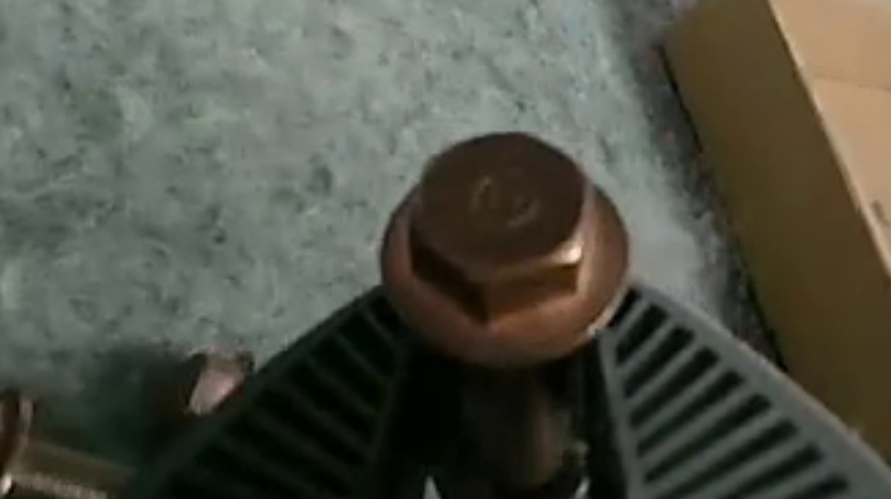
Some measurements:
> To pick up the copper-coloured bolt seen at (505, 248), how wide is it across? Measure in centimetres. Roughly is fine.
~2 cm.
> What's the camera's distance to the copper-coloured bolt seen at (505, 248)? Measure in centimetres. Roughly is fine.
~11 cm.
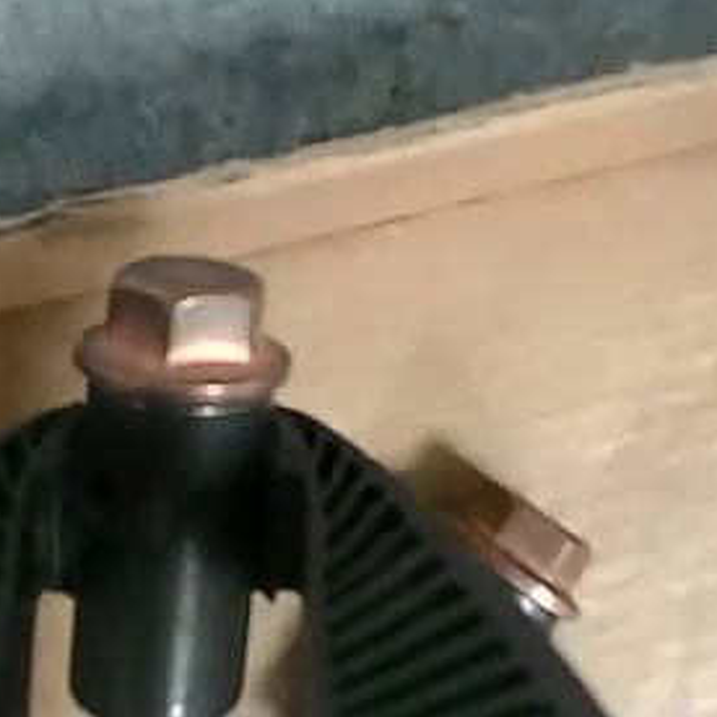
> To pick up the hex-headed bolt seen at (183, 336), how wide is it across? Measure in centimetres. Roughly is fine.
~2 cm.
> What's the camera's distance to the hex-headed bolt seen at (183, 336)? Measure in centimetres. Roughly is fine.
~11 cm.
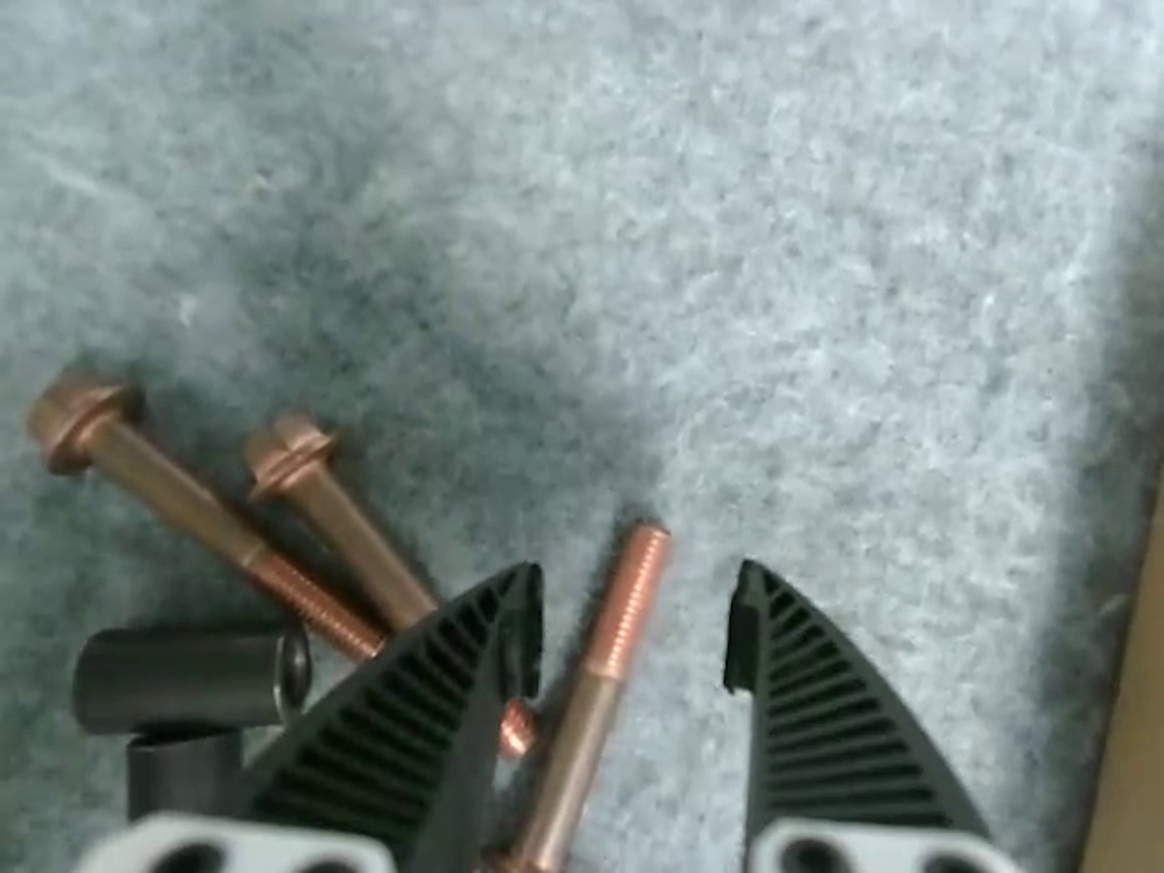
> What's the camera's distance to the bolt seen at (82, 417)? Measure in centimetres. Roughly is fine.
~14 cm.
